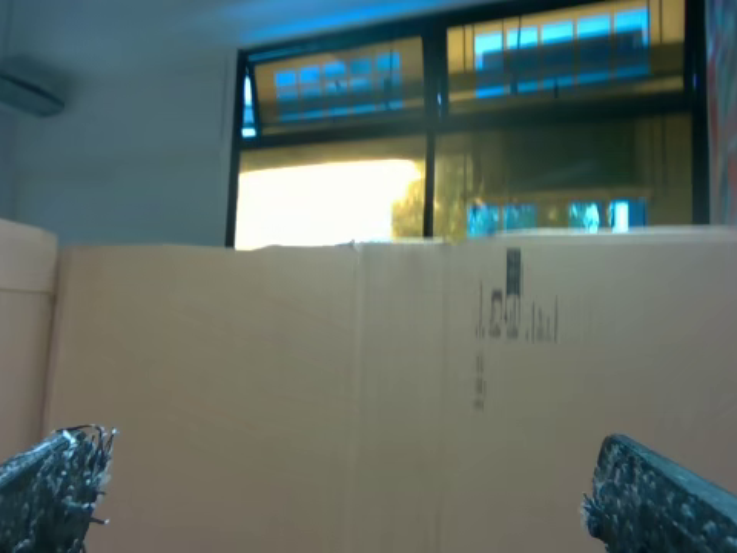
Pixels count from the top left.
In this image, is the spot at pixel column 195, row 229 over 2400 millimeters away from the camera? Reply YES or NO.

YES

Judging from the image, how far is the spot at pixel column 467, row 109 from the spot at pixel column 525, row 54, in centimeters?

39.5 centimeters

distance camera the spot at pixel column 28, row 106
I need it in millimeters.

3539 millimeters

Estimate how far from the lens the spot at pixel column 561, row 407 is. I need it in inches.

26.3 inches

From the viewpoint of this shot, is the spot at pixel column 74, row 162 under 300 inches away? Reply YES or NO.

YES

